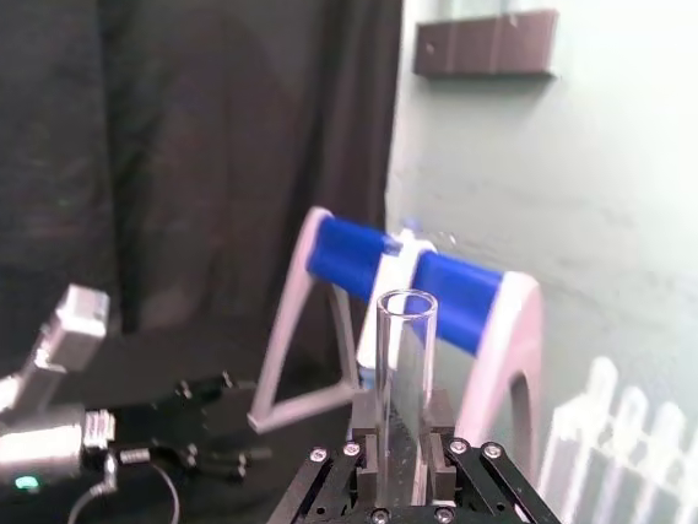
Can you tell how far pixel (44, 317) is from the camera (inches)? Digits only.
29.2
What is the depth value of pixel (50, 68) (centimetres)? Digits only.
63.8
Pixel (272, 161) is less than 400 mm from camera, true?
no
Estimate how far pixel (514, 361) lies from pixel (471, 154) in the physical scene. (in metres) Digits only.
0.551
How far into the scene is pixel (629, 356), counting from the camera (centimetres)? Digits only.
70.6
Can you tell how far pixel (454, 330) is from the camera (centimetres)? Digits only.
40.8
